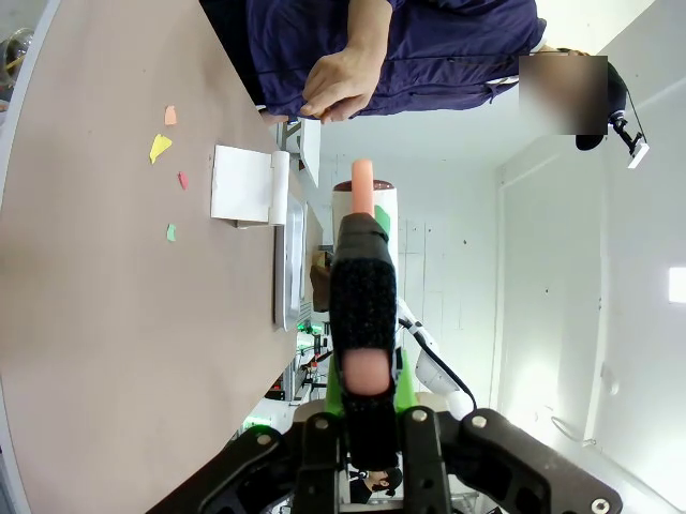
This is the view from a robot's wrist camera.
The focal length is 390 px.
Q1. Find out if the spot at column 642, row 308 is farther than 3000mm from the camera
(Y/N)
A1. N

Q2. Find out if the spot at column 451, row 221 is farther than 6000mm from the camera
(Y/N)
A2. N

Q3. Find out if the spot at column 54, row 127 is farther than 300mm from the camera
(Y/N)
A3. N

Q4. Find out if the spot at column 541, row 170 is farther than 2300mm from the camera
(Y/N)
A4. Y

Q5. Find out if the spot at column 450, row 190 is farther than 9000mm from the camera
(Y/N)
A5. N

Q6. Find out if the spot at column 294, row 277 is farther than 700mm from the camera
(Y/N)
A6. Y

